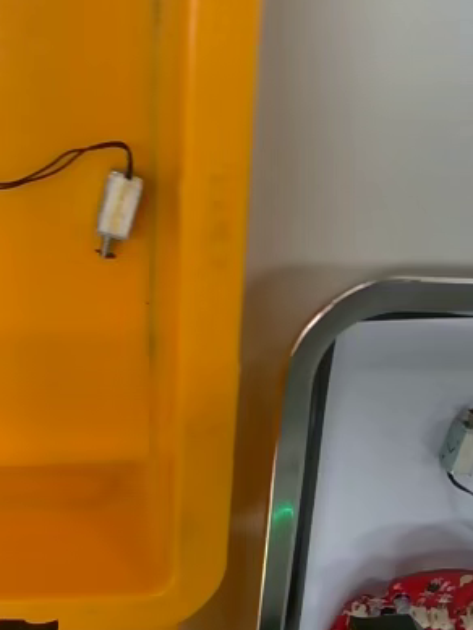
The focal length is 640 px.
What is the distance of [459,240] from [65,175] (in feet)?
0.463

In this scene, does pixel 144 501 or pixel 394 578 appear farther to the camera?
pixel 394 578

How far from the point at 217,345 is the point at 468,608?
0.206 meters

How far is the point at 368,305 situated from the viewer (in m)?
0.208

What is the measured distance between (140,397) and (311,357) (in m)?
0.070

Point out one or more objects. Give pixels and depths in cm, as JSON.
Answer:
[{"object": "black lead", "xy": [117, 208], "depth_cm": 20.3}]

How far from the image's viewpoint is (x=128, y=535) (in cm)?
21.5

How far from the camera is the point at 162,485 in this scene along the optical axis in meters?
0.207

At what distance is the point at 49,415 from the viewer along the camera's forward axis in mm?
237

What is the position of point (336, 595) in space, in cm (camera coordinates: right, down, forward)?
(4.6, 12.9, 28.8)

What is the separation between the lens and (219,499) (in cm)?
18.2

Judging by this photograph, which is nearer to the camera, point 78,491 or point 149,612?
point 149,612

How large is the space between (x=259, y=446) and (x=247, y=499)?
0.026m

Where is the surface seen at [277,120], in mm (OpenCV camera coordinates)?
(13, -64, 213)

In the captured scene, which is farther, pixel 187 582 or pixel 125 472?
pixel 125 472

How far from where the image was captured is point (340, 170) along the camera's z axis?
221mm

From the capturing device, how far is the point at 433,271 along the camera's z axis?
0.786 ft

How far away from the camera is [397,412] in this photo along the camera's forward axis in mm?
258
